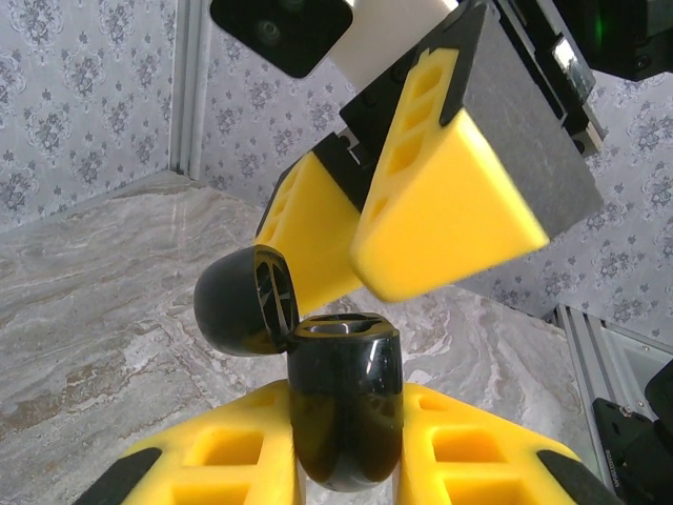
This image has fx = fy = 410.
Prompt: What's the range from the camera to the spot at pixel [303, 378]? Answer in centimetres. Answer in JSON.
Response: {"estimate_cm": 6.5}

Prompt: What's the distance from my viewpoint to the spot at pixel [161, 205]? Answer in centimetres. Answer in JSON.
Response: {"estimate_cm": 63.9}

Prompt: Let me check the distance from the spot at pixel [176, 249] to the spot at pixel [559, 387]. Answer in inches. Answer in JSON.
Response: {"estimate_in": 20.8}

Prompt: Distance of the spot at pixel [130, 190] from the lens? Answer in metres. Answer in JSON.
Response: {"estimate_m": 0.650}

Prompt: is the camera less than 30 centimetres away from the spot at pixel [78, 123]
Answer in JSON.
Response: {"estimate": false}

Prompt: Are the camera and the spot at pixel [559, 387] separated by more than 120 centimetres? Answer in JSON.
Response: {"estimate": false}

